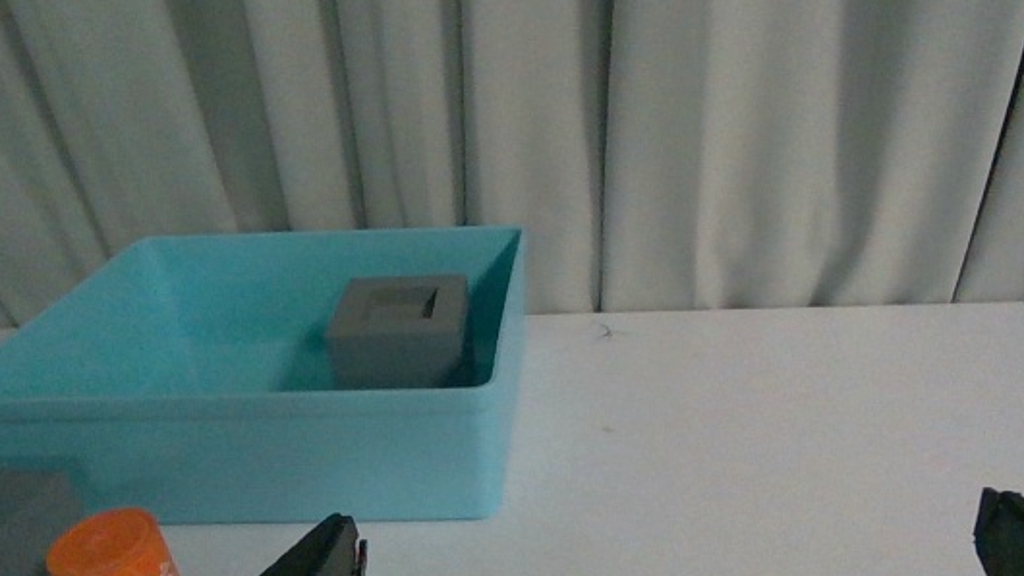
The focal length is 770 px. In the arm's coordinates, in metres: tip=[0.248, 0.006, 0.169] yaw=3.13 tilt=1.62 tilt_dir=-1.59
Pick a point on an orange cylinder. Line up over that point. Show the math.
Orange cylinder: pixel (113, 569)
Where the gripper would land: below the picture
Error right in the picture ~ -0.219 m
Error up in the picture ~ 0.177 m
Picture right, in the arm's axes = (cos(yaw), sin(yaw)) = (cos(3.13), sin(3.13)) = (-1.000, 0.012)
Picture up, in the arm's axes = (-sin(yaw), cos(yaw)) = (-0.012, -1.000)
Move = error right * picture right + error up * picture up = -0.219 * (-1.000, 0.012) + 0.177 * (-0.012, -1.000) = (0.217, -0.180) m
Goal = tip + move = (0.248, 0.006) + (0.217, -0.180) = (0.465, -0.174) m
Length of the move = sqrt(0.217**2 + (-0.180)**2) = 0.282 m
Already lined up (within 0.02 m)? 0.282 >= 0.02, so no
